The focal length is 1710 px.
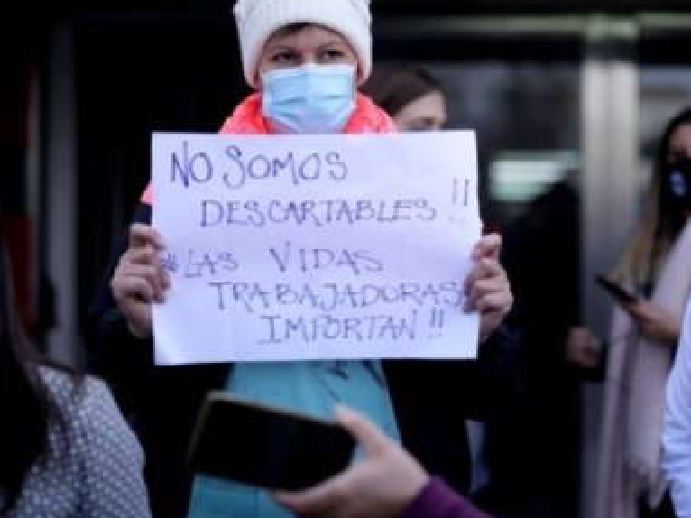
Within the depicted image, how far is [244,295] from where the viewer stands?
3032mm

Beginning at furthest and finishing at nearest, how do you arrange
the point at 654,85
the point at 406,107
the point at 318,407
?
the point at 654,85
the point at 406,107
the point at 318,407

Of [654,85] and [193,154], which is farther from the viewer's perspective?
[654,85]

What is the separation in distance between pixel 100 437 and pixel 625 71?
15.6 ft

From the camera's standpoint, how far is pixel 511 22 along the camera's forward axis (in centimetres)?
689

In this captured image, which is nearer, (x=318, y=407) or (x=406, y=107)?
(x=318, y=407)

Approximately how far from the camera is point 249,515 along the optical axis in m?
2.92

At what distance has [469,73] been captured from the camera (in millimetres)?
7137

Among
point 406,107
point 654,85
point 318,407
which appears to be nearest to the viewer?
point 318,407

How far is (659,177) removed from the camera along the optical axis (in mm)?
5487

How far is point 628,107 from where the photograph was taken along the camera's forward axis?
6.88 meters

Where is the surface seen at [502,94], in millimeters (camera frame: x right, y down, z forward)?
(662, -693, 7208)

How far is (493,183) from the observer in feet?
23.5

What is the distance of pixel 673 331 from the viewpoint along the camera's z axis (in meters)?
5.07

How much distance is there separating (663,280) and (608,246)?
1677 millimetres

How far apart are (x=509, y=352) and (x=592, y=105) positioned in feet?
12.7

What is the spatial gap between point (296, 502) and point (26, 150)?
4823mm

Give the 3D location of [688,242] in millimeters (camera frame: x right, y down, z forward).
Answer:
(1031, -49, 5127)

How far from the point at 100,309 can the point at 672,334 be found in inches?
94.3

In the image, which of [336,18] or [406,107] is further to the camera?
[406,107]

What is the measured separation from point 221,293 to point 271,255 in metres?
0.11

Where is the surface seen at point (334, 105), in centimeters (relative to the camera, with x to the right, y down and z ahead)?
(-2, -28, 309)

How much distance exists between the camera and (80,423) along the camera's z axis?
2430 millimetres
